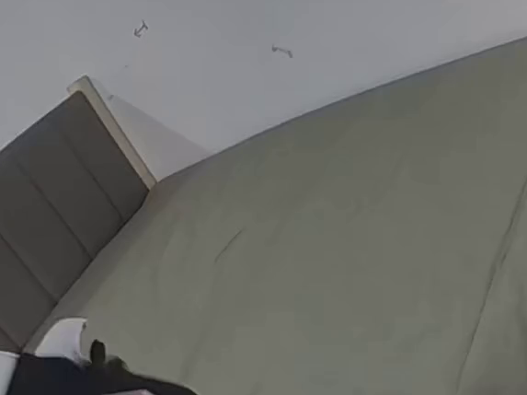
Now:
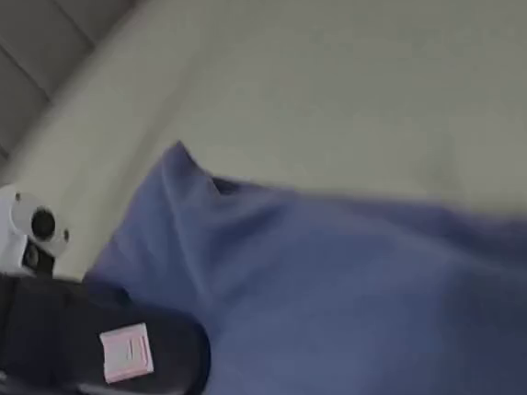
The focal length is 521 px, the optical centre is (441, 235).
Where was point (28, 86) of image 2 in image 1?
[37, 290]
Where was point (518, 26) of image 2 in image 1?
[440, 303]
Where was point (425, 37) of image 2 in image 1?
[385, 309]
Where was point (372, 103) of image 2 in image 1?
[357, 356]
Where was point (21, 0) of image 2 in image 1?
[30, 211]
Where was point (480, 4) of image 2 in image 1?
[417, 284]
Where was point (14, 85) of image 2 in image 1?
[26, 288]
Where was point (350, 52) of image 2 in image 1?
[337, 316]
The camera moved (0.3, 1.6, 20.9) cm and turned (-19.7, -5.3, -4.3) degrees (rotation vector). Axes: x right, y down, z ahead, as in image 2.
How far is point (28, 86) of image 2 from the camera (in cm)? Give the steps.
Match in image 1: (37, 290)
Lens distortion: too large to triangulate
Depth by eye ≈ 80.7 cm
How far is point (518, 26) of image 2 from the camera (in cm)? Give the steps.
Match in image 1: (440, 303)
Lens distortion: too large to triangulate
Depth by eye ≈ 28.4 cm
